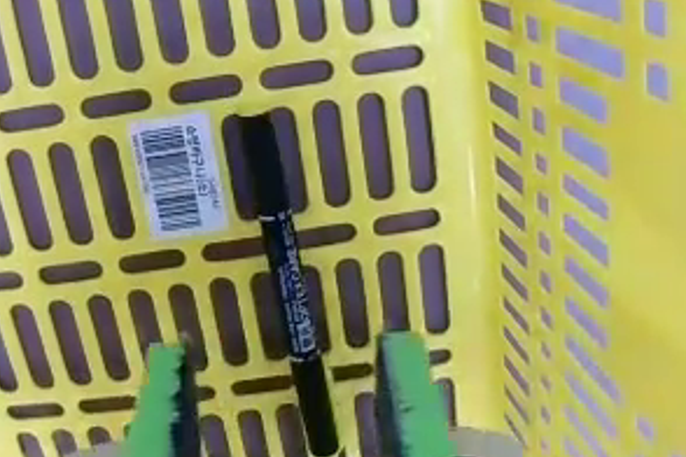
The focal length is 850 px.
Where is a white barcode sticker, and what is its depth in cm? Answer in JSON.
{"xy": [180, 176], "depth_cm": 25.9}
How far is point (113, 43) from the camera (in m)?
0.248
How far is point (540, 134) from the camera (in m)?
0.211
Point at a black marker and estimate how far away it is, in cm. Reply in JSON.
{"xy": [285, 294], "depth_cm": 26.0}
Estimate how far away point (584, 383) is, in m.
0.203
